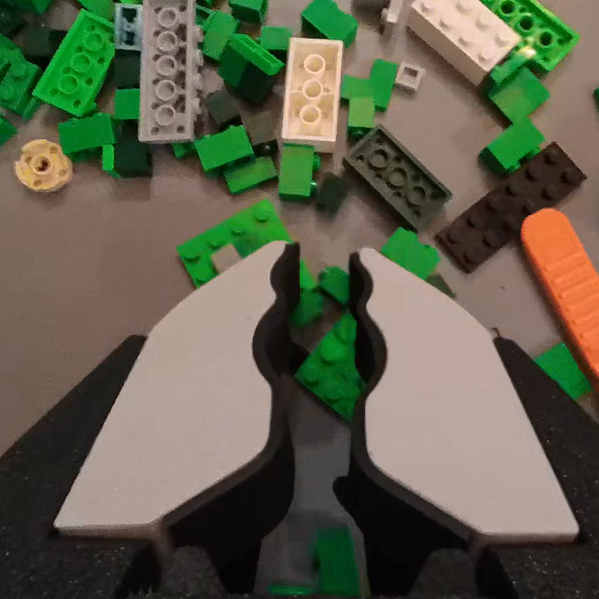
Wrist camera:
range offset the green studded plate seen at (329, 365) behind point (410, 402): 0.069 meters
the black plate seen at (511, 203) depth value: 0.153 meters
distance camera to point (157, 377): 0.087 meters
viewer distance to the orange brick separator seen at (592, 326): 0.145 meters
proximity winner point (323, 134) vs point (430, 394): point (430, 394)
